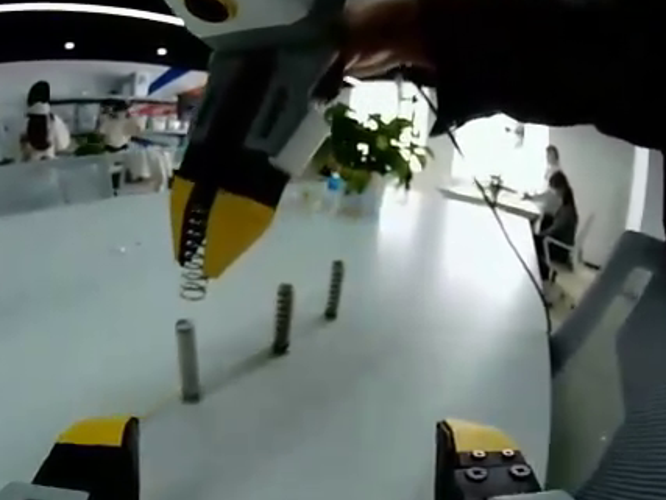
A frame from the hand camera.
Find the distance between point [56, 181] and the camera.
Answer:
0.802 m
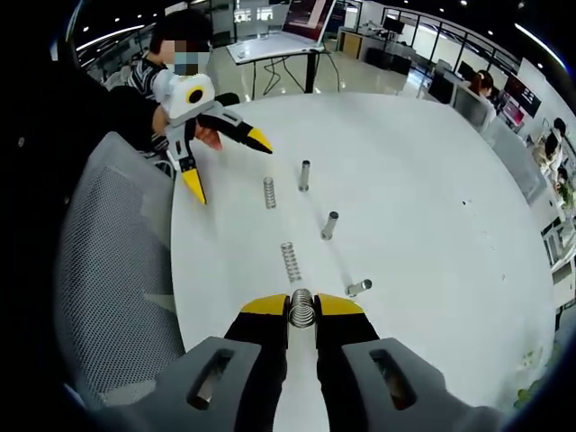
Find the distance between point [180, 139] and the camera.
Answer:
0.216 m
